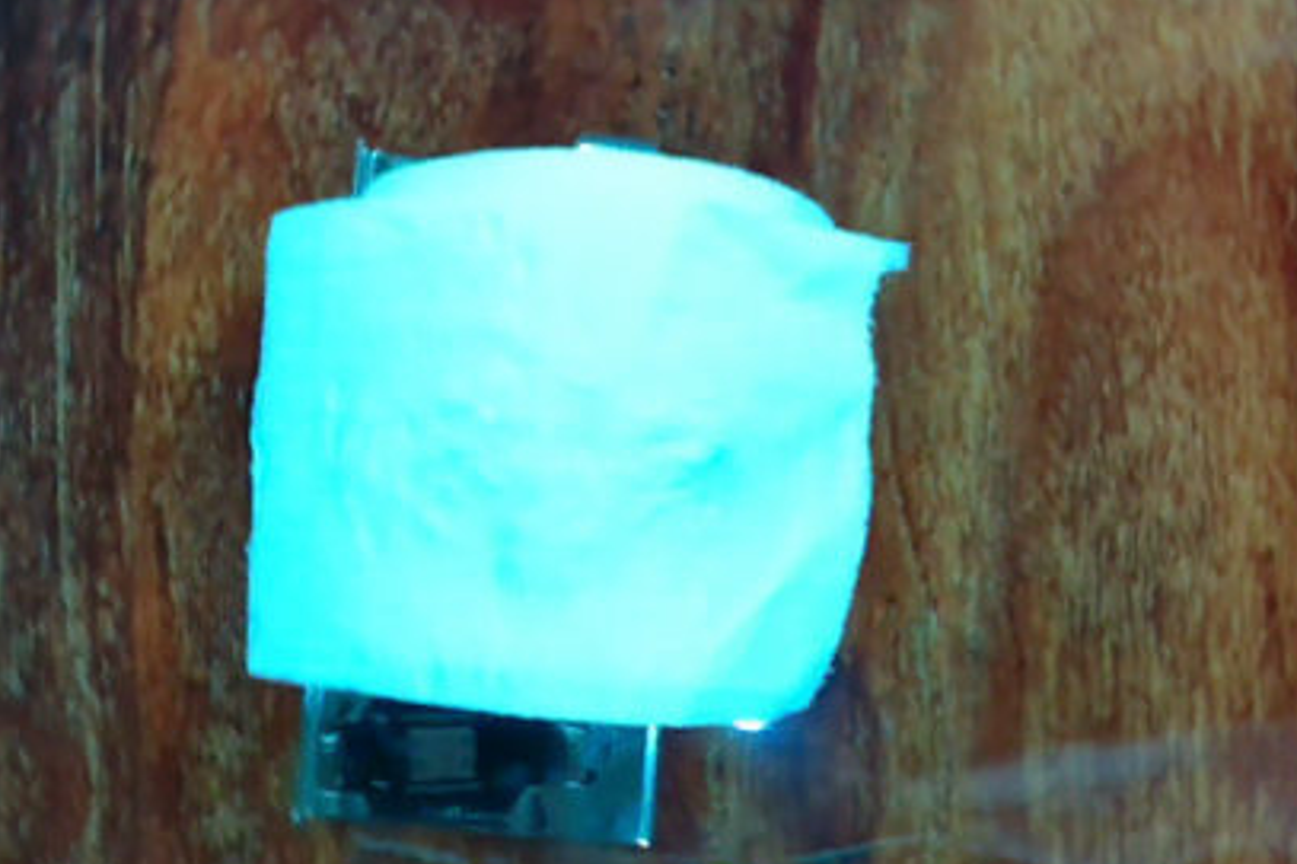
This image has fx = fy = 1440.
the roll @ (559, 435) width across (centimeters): 14.0
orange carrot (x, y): no orange carrot in this image
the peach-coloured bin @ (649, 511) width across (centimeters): no peach-coloured bin in this image
